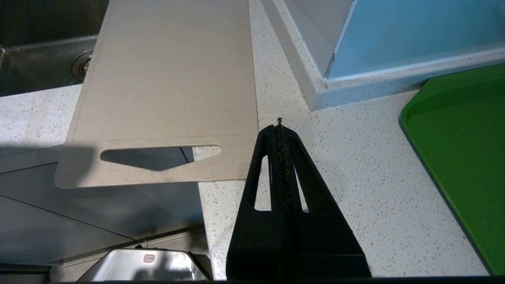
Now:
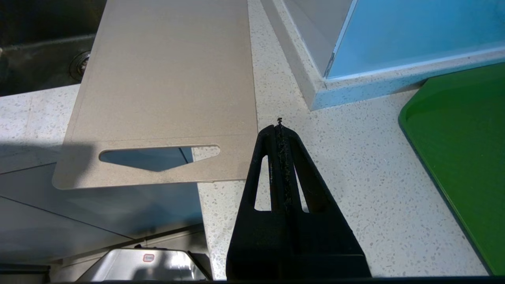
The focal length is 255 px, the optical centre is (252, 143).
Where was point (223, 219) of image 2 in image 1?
[223, 218]
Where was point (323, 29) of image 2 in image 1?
[324, 30]
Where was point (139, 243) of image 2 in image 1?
[139, 244]
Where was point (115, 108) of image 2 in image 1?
[117, 108]
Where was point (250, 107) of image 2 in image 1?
[251, 107]
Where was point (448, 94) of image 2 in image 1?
[449, 95]
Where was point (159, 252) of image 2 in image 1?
[160, 253]
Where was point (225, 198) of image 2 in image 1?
[226, 197]
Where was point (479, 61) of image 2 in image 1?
[479, 62]
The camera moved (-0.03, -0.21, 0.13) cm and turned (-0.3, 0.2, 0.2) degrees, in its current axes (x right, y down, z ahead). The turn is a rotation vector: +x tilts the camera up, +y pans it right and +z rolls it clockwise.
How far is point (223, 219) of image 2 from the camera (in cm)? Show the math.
Same point in image 1: (223, 218)
Lens distortion: small
With the camera's turn undone = (223, 218) rotated by (0.3, -0.2, -0.2) degrees = (222, 217)
Disparity in y = 217 − 219 = -2 px, too small to triangulate
Estimated depth ≈ 29.1 cm
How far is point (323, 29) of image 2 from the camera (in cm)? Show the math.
Same point in image 1: (324, 30)
Lens distortion: small
With the camera's turn undone = (324, 30) rotated by (0.3, -0.2, -0.2) degrees = (323, 28)
Disparity in y = 28 − 29 = -1 px, too small to triangulate
Estimated depth ≈ 29.5 cm
